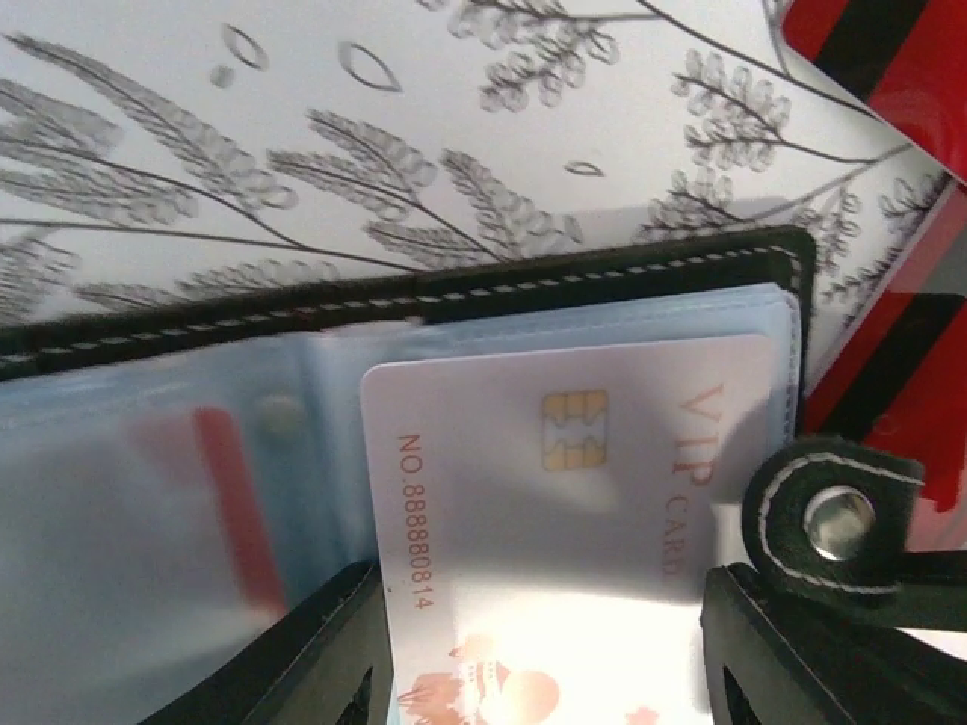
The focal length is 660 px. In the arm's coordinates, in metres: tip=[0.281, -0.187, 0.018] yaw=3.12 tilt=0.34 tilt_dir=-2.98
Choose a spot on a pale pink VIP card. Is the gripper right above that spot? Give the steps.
Pale pink VIP card: pixel (567, 459)
Going straight down, the gripper lands at: (550, 590)
Error right in the picture ~ 0.004 m
Error up in the picture ~ 0.021 m
Picture right, in the arm's axes = (cos(yaw), sin(yaw)) = (cos(3.12), sin(3.12)) = (-1.000, 0.022)
Picture up, in the arm's axes = (-sin(yaw), cos(yaw)) = (-0.022, -1.000)
Move = error right * picture right + error up * picture up = 0.004 * (-1.000, 0.022) + 0.021 * (-0.022, -1.000) = (-0.004, -0.021) m
Target = tip + move = (0.281, -0.187) + (-0.004, -0.021) = (0.277, -0.208) m
Distance to move = sqrt((-0.004)**2 + (-0.021)**2) = 0.021 m
Lined up (within 0.02 m)? 0.021 >= 0.02, so no
